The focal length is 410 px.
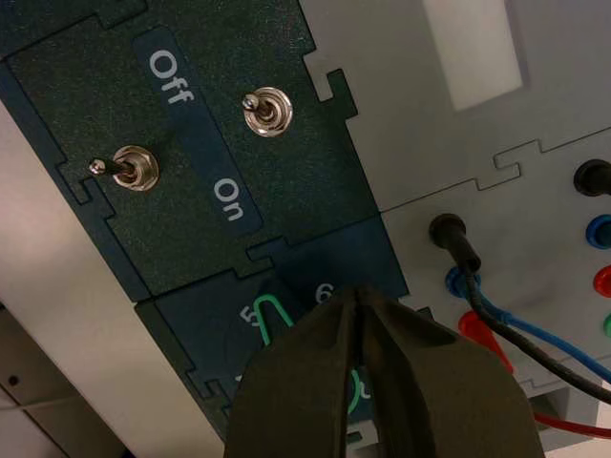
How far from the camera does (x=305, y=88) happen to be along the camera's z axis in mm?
139

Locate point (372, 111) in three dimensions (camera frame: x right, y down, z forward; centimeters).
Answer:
(2.4, -4.1, 14.0)

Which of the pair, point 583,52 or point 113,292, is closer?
point 583,52

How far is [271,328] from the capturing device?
0.15 m

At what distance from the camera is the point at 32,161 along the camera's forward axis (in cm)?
24.6

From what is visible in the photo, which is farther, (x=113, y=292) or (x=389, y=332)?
(x=113, y=292)

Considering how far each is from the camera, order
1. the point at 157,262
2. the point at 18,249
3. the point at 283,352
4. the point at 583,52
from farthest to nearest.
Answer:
the point at 18,249, the point at 157,262, the point at 583,52, the point at 283,352

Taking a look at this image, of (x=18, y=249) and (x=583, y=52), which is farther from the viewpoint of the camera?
(x=18, y=249)

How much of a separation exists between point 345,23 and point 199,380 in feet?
0.52

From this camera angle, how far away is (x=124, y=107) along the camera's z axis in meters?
0.15

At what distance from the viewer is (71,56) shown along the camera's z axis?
0.463ft

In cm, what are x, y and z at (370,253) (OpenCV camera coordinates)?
(2.6, 1.0, 15.9)

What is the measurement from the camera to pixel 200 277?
0.17 meters

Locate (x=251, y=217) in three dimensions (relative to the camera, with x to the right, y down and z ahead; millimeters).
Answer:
(-20, -5, 157)

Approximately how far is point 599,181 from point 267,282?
12.8cm

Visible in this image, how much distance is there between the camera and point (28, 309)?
0.28 metres

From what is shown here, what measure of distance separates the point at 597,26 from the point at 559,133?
0.04m

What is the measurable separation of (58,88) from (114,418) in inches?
10.29

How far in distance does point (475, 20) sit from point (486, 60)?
0.01 m

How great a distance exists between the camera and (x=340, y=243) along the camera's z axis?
158 mm

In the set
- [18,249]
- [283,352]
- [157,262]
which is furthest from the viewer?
[18,249]

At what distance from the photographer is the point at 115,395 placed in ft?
1.00

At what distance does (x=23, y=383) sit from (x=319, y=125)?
17.33 inches
